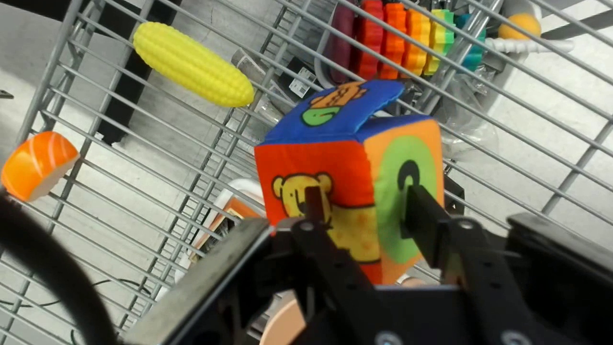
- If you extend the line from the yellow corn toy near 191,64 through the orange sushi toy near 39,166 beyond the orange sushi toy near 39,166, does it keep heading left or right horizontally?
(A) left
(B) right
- (A)
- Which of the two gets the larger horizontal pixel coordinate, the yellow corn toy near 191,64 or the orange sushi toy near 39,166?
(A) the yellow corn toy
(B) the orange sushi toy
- (A)
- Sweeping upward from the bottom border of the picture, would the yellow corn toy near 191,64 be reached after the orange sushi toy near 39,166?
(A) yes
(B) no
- (A)
